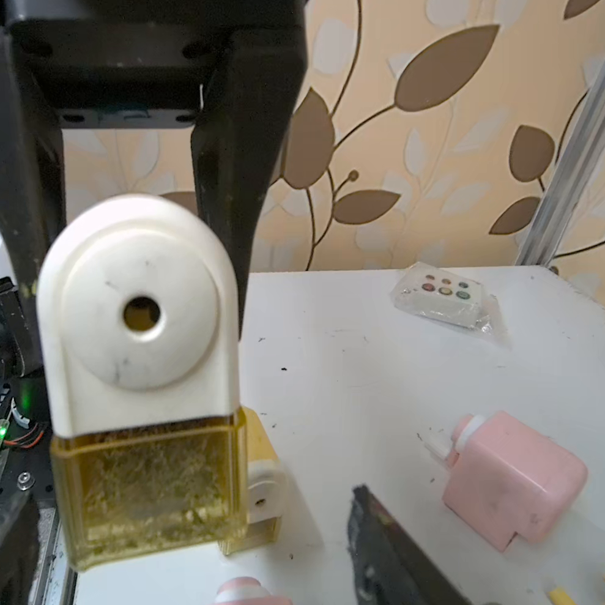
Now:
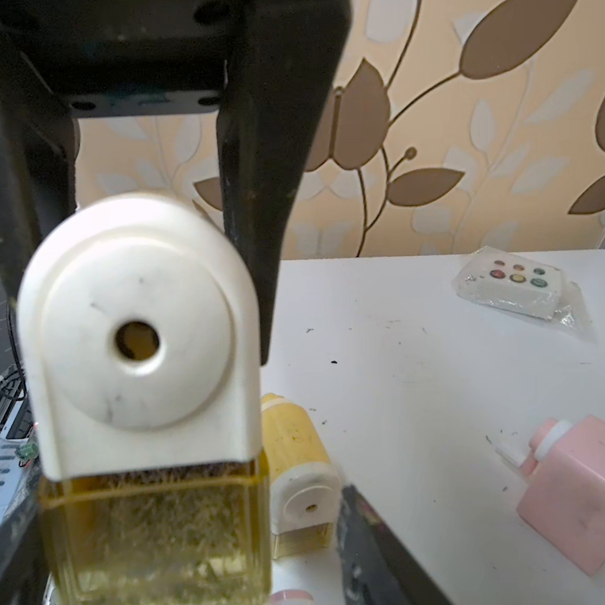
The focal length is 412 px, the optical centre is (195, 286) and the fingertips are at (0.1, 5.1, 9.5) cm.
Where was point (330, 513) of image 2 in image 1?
[278, 508]
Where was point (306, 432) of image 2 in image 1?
[257, 433]
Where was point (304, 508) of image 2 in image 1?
[254, 502]
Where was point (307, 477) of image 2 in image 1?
[258, 472]
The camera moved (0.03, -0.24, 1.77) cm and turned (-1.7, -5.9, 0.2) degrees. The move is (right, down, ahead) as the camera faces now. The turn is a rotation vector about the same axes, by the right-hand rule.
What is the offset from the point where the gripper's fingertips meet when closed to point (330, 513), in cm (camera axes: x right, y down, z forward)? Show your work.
Match in image 1: (278, 508)
Lens distortion: small, but non-square pixels can throw off triangulation
Depth by eye ≈ 27.3 cm
Right of the camera ≈ 8.9 cm
Down from the camera ≈ 14.0 cm
Offset = (right, down, depth) − fingertips = (8.9, 14.0, 27.3) − (0.1, 5.1, 9.5) = (8.8, 8.9, 17.8) cm
Between the fingers? no
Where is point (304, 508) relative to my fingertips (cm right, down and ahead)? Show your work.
Match in image 1: (254, 502)
Lens distortion: small, but non-square pixels can throw off triangulation
Depth by eye ≈ 26.7 cm
Right of the camera ≈ 7.1 cm
Down from the camera ≈ 13.4 cm
Offset = (right, down, depth) − fingertips = (7.1, 13.4, 26.7) − (0.1, 5.1, 9.5) = (7.0, 8.3, 17.2) cm
Between the fingers? no
